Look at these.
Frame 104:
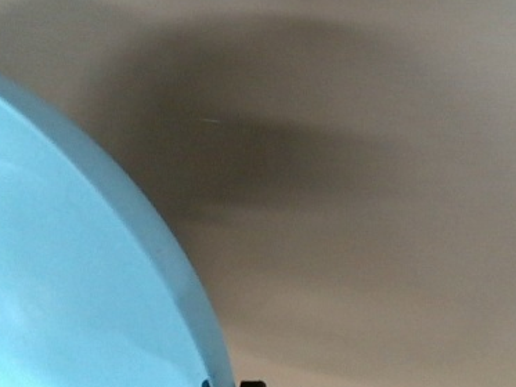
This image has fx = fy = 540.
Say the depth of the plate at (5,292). around 18.0 cm
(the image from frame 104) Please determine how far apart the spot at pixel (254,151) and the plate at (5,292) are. around 11.9 cm
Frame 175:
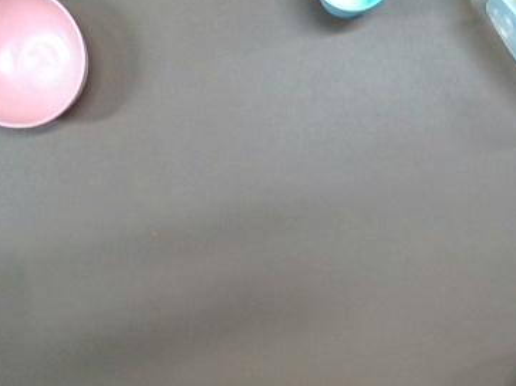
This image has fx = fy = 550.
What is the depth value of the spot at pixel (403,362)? around 60.9 cm
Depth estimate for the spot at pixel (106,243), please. around 62.3 cm
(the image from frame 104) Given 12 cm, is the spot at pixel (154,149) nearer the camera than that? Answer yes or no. no
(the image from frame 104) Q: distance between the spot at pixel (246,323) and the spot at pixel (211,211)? around 7.7 cm
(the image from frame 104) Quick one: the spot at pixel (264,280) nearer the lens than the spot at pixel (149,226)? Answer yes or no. no
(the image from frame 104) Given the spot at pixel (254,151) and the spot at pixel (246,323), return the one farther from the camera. the spot at pixel (246,323)
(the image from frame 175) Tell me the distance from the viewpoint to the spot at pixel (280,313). around 61.4 cm
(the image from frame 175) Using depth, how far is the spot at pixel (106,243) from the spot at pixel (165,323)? around 11.1 cm
